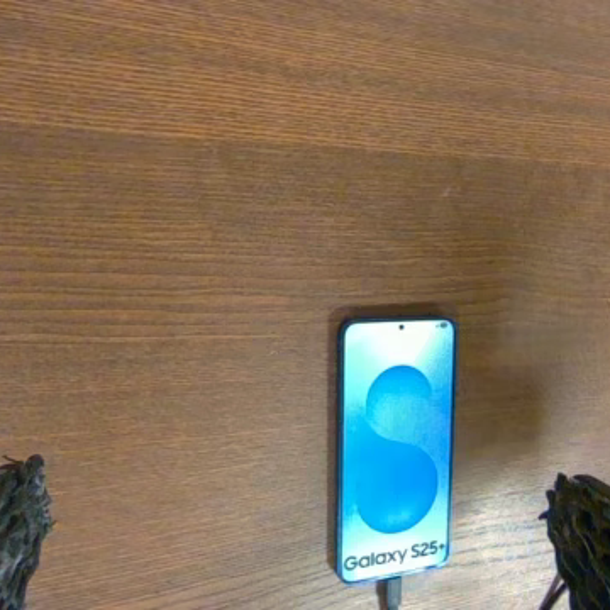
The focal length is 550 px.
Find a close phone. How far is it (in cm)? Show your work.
Position in the image: (399, 353)
Edge pixels: (394, 575), (397, 320)
Apparent size = √((397 - 394)² + (575 - 320)²) = 255 px
True size ≈ 15.7 cm
Distance from the camera = focal length · true size / apparent size = 550 · 15.7 / 255 = 33.9 cm
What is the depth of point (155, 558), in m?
0.292
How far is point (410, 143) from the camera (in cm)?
32.6
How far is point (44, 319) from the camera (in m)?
0.265
